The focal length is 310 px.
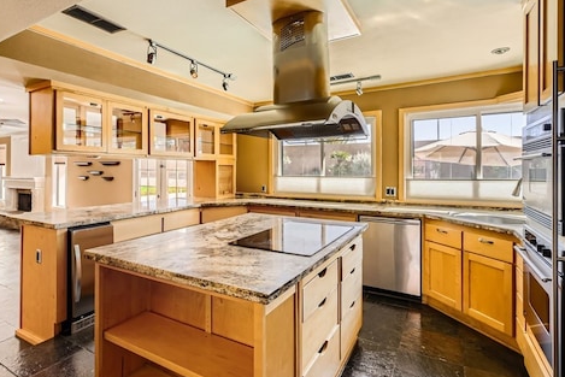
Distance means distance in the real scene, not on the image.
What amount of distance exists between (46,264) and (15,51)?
1624mm

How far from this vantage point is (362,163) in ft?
14.0

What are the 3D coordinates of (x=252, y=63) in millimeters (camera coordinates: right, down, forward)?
(-317, -1271, 3057)

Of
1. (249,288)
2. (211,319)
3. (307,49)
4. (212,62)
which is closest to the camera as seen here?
(249,288)

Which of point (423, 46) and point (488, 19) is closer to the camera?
point (488, 19)

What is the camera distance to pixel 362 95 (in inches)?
164

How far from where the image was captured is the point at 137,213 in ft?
9.76

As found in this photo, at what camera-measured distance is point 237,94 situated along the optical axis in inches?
173

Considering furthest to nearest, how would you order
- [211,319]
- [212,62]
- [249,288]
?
1. [212,62]
2. [211,319]
3. [249,288]

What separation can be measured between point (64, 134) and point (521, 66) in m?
4.55

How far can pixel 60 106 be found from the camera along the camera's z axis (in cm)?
265

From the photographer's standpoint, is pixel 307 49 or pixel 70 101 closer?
pixel 307 49

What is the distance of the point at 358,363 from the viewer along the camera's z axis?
2.29 metres

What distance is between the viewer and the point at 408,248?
334cm

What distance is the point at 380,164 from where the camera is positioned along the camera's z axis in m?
4.07

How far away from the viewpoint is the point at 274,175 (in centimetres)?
480

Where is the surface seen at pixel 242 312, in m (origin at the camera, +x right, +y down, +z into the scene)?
(-0.20, 0.60, 1.56)

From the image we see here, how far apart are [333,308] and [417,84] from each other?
3108mm

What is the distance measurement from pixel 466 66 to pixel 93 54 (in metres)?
3.68

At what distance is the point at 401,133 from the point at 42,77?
3840 mm

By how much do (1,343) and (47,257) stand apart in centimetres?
74

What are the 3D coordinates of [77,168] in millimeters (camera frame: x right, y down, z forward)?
(-3446, -347, 4918)

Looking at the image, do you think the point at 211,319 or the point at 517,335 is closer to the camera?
the point at 211,319
